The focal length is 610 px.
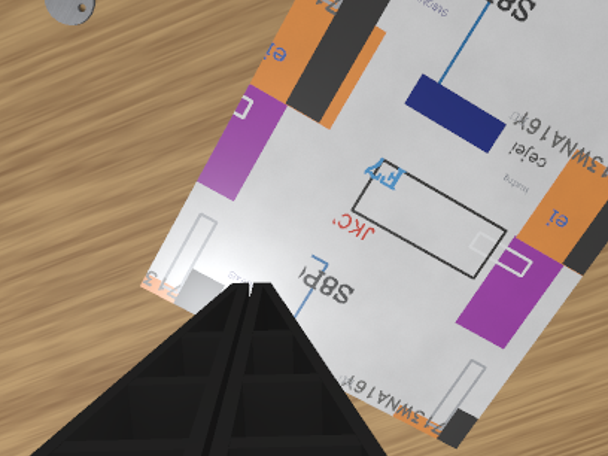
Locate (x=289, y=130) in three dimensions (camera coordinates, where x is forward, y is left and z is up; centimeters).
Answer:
(31.5, 0.7, 5.1)

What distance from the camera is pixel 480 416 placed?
36.3 centimetres

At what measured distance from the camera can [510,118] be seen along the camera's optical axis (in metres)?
0.312

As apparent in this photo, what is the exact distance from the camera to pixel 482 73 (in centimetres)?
30.5

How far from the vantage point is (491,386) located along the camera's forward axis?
35.7 centimetres

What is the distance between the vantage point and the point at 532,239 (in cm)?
33.1

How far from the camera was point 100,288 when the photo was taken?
34.2cm

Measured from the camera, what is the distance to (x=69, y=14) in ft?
0.975

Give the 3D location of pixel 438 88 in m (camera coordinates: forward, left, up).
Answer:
(0.308, -0.069, 0.071)

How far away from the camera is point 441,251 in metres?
0.333

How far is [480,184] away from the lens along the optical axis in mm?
322

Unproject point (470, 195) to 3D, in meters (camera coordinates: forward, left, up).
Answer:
(0.324, -0.089, 0.017)
